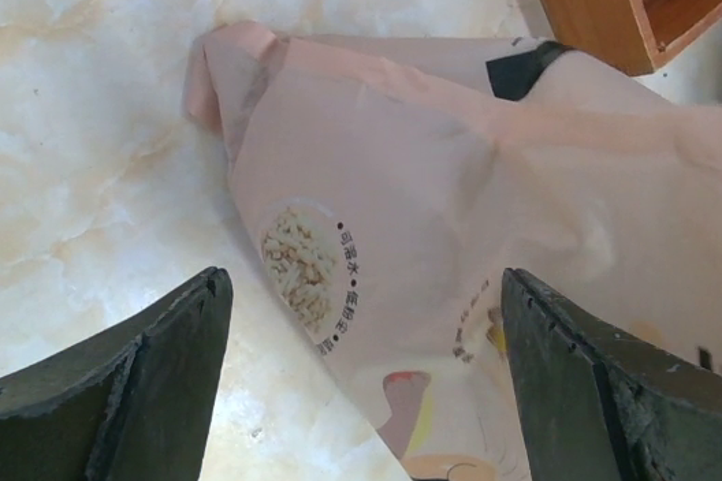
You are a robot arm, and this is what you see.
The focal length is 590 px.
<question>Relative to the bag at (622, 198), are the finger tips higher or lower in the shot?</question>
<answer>lower</answer>
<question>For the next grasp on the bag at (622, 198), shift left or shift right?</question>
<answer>right</answer>
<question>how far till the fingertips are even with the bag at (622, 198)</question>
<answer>0.8 cm</answer>
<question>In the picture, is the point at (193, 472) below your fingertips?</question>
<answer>yes</answer>
